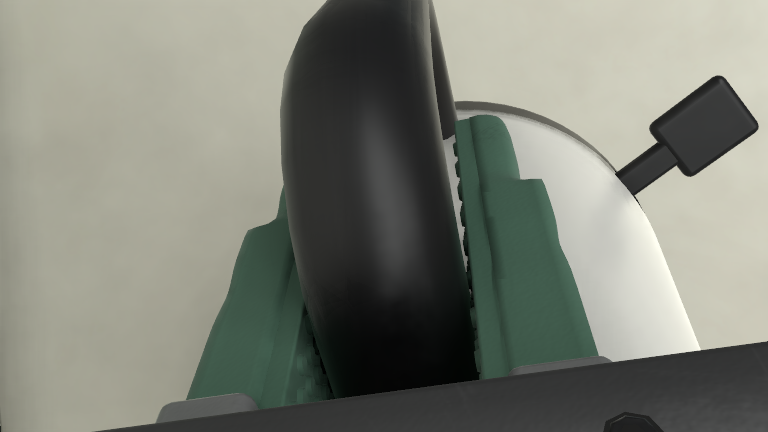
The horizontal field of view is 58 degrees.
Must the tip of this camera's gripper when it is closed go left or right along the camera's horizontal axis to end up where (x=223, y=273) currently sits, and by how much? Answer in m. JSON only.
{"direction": "left", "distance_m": 0.102}

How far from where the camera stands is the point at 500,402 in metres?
0.063

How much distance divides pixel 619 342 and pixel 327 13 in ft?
0.301

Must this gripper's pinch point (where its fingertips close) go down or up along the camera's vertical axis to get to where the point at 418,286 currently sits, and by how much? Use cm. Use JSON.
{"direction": "down", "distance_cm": 1.9}

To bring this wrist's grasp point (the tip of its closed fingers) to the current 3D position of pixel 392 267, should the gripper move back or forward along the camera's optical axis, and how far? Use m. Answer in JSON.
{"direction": "back", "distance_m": 0.063}

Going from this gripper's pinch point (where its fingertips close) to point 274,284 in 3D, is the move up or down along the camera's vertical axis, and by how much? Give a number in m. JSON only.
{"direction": "down", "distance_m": 0.021}

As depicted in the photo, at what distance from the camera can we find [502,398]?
63mm

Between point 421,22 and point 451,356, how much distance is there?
5.9cm

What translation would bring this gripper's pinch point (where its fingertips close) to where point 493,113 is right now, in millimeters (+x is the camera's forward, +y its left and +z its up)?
(103, -36, 28)

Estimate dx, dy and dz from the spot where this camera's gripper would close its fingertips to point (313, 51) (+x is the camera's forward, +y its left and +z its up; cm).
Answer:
(-5.2, 1.5, 1.4)

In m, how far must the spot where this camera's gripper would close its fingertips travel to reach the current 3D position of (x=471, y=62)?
0.260

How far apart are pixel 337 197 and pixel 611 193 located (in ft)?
0.523

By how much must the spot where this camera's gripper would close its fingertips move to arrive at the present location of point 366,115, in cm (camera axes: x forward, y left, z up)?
(-6.1, 0.7, 0.3)

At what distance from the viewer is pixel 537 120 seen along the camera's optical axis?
0.257m

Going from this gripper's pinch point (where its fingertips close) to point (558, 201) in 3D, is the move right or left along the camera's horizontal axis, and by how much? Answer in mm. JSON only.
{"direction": "right", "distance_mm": 46}

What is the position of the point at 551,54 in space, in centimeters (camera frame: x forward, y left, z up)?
(38.9, -9.4, 9.0)

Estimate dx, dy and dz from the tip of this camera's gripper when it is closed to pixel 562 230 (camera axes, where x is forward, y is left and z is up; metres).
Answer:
(0.031, -0.043, -0.014)

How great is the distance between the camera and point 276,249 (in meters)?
0.117

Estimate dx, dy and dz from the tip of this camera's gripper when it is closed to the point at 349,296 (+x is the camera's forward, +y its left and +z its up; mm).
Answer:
(-62, 9, -20)

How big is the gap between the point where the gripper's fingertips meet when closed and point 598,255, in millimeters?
61
